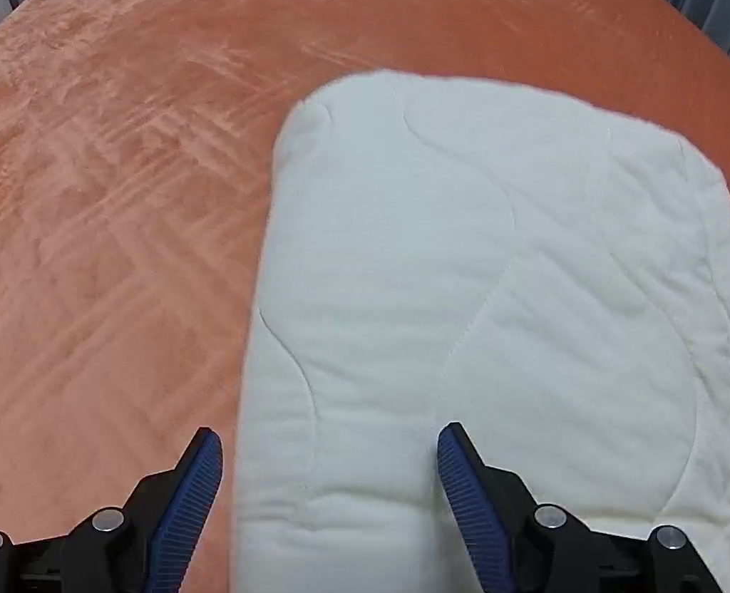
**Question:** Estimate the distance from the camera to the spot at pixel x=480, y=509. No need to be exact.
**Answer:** 0.08 m

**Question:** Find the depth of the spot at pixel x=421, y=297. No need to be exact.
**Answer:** 0.14 m

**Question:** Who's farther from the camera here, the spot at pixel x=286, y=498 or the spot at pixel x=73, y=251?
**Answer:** the spot at pixel x=73, y=251

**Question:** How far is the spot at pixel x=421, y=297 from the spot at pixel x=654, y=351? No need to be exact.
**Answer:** 0.10 m

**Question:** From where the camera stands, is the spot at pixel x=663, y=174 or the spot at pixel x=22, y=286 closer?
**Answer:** the spot at pixel x=663, y=174

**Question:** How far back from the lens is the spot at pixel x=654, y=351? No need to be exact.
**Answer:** 0.14 m

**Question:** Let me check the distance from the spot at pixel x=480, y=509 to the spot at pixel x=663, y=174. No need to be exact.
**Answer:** 0.19 m

